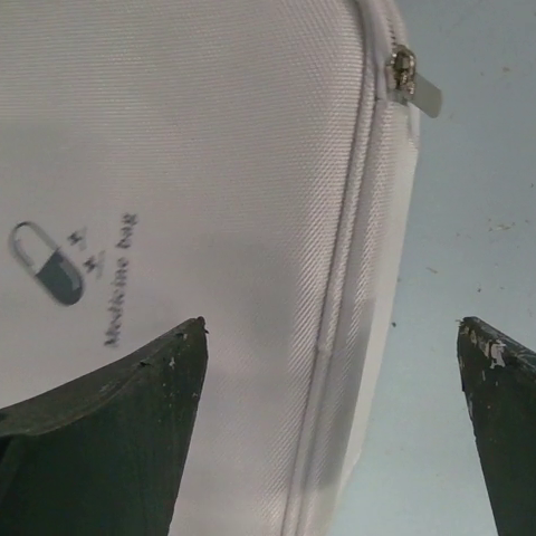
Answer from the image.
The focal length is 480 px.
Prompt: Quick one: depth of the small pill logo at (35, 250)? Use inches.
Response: 7.7 in

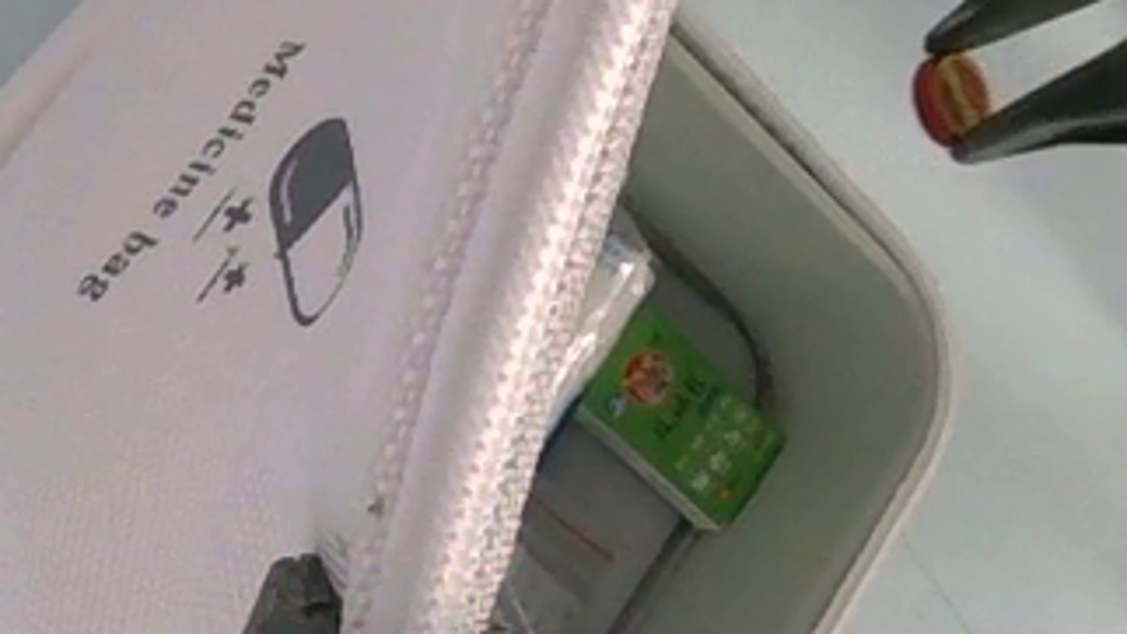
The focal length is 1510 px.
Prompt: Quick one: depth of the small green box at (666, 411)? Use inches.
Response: 16.6 in

